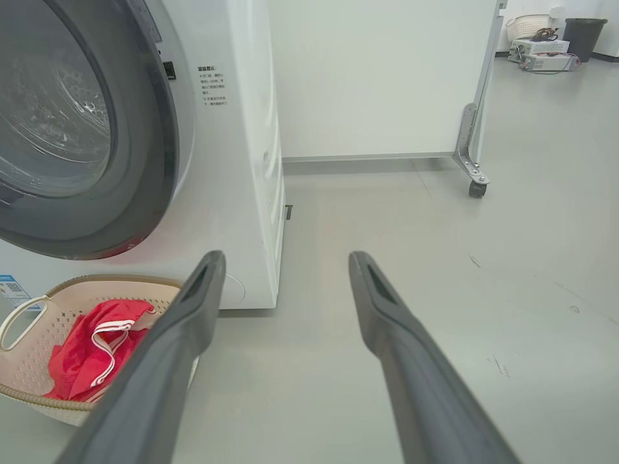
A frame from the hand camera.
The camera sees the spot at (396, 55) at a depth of 835 mm.
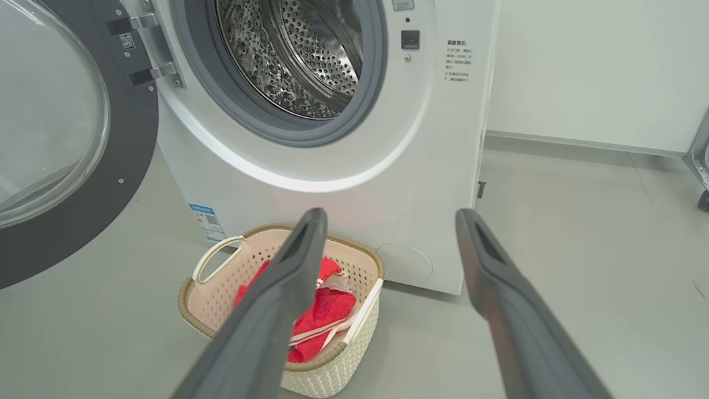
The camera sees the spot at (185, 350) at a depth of 563 mm.
